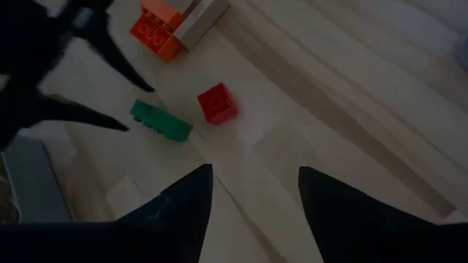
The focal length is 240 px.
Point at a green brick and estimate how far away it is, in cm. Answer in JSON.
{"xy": [166, 124], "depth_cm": 25.0}
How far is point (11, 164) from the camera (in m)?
0.286
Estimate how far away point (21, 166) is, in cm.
29.6
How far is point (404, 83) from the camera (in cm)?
21.5
